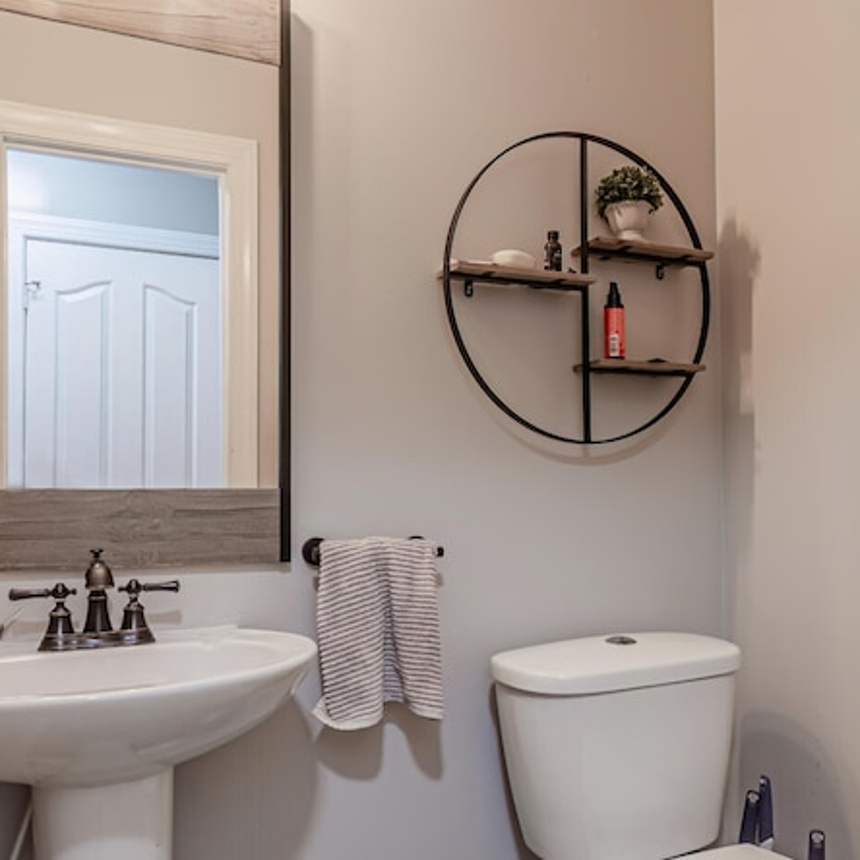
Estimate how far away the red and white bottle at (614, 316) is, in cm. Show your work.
Edge pixels: (613, 281), (614, 361)
Actual size: about 15.3 cm
Size in pixels = sqrt((614 - 613)^2 + (361 - 281)^2) = 80 px
Focal length: about 890 px
Distance from the camera = focal length * actual size / size in pixels = 890 * 15.3 / 80 = 170.2 cm
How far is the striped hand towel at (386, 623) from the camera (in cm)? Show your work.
Edge pixels: (377, 538), (375, 725)
Actual size: about 31.2 cm
Size in pixels = sqrt((377 - 375)^2 + (725 - 538)^2) = 187 px
Distance from the camera = focal length * actual size / size in pixels = 890 * 31.2 / 187 = 148.5 cm
